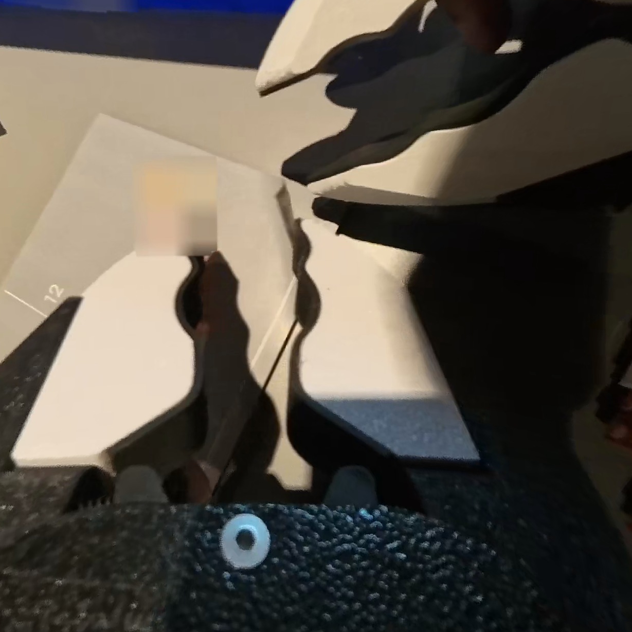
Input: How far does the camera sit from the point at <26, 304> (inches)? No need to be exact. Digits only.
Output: 6
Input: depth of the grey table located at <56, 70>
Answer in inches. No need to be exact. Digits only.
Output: 7
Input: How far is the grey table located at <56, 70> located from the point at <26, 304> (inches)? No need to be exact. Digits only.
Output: 5
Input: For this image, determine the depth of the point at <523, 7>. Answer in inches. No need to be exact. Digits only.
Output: 5
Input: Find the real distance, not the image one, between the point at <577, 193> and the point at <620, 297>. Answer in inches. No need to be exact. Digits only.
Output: 2
